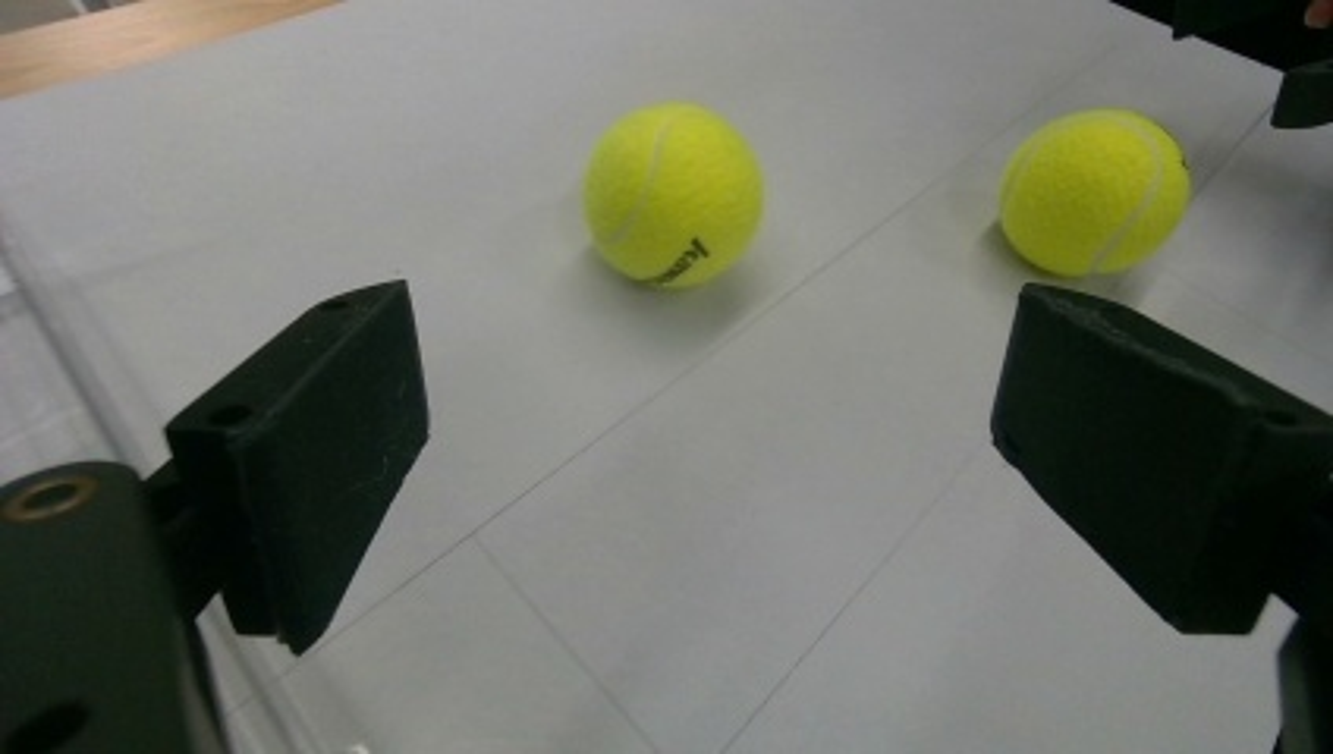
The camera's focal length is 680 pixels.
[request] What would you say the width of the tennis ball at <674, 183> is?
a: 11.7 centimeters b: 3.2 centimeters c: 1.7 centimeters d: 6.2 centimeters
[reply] d
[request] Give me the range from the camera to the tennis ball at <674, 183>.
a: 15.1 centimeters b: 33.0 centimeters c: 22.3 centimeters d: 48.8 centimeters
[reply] c
